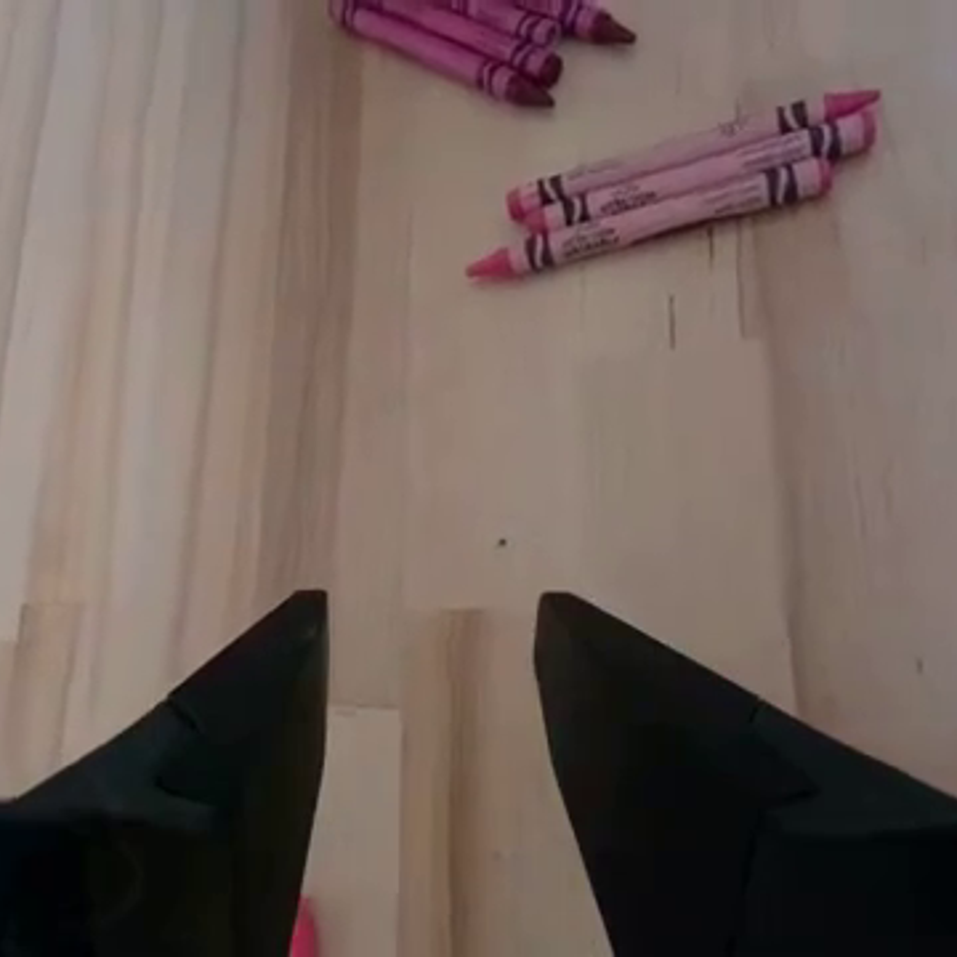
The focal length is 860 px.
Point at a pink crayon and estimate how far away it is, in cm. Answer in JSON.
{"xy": [844, 136], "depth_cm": 20.6}
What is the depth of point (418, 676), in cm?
22.4
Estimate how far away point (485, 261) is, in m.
0.240
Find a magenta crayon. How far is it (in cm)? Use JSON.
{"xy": [790, 184], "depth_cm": 20.9}
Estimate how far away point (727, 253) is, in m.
0.217
